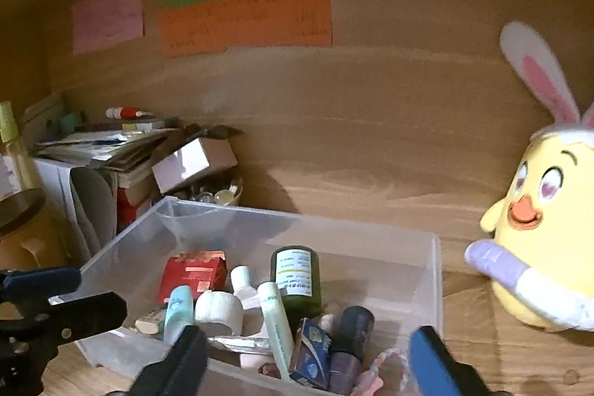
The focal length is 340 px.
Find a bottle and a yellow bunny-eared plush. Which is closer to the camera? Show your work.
Bottle: at (351, 333), depth ≈ 23.9 cm
Yellow bunny-eared plush: at (568, 217), depth ≈ 19.4 cm
Depths: 19.4 < 23.9
Answer: yellow bunny-eared plush
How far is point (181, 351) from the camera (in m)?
0.095
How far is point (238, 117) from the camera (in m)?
0.373
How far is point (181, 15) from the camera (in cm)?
31.3
